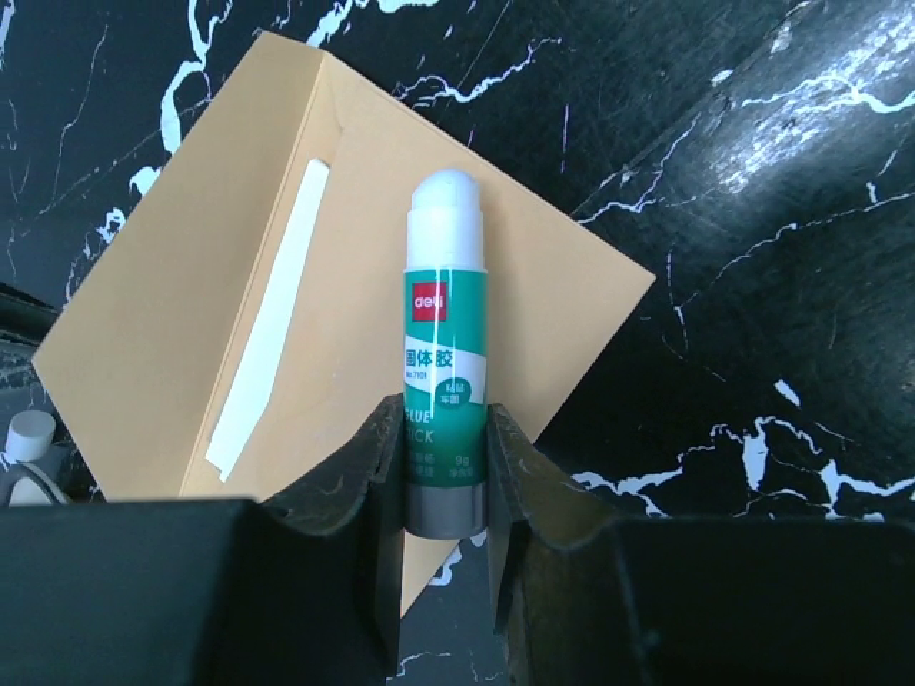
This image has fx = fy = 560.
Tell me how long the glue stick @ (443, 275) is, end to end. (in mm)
82 millimeters
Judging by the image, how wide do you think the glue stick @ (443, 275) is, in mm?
18 millimeters
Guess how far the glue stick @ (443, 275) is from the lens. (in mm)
121 millimeters
